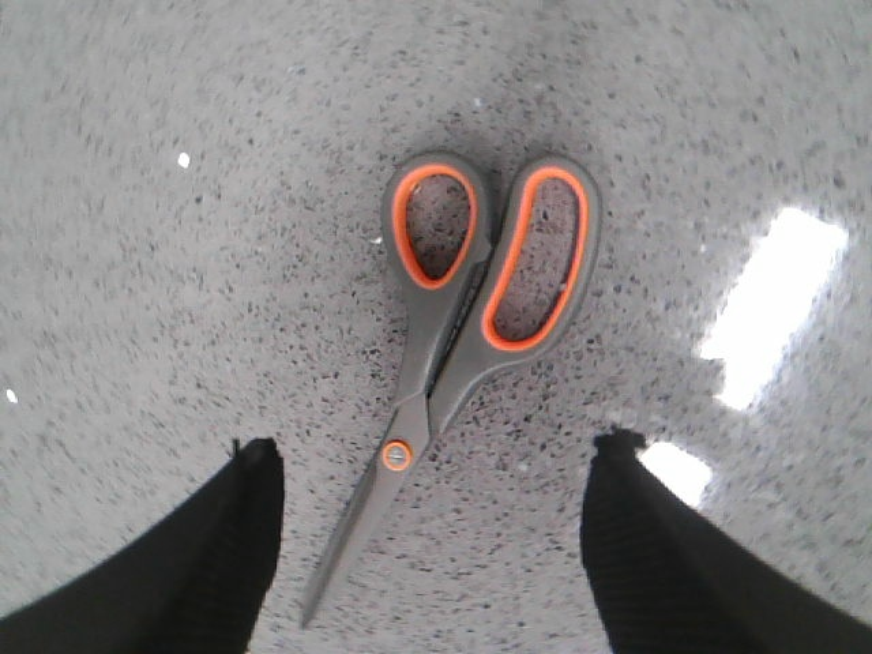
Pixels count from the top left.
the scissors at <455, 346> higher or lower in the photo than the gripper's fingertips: higher
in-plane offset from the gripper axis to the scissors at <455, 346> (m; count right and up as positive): (0.009, -0.026)
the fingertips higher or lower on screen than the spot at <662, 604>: higher
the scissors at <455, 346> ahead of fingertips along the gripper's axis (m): 0.118
